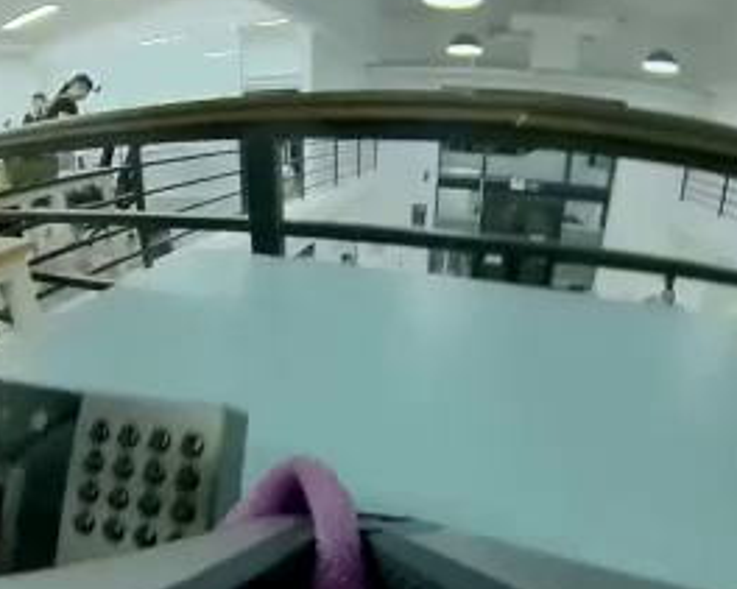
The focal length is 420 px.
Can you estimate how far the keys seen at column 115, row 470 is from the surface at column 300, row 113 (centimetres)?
Approx. 63.9 cm.
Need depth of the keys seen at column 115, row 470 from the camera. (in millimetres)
Approx. 138 mm.
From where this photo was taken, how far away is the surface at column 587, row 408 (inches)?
Approx. 13.8 in.
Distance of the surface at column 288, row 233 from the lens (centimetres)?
Approx. 79.3 cm.
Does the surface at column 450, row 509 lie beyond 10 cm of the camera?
Yes.
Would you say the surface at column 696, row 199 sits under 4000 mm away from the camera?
No.
